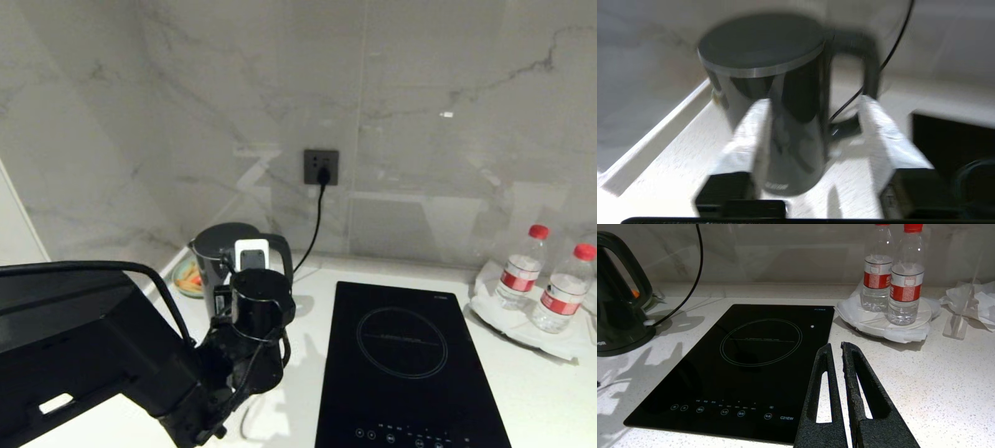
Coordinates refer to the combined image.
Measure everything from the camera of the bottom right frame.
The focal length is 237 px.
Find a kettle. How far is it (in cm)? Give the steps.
Pixel: (608, 297)
Edge pixels: (623, 241), (623, 352)
Span in the image = 352 - 241 = 111 px
Physical span: about 24.4 cm
Distance from the camera = focal length * physical span / span in the image = 237 * 24.4 / 111 = 52.1 cm
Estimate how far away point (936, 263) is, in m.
0.616
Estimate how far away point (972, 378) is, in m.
0.431
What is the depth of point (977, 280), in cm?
62.0
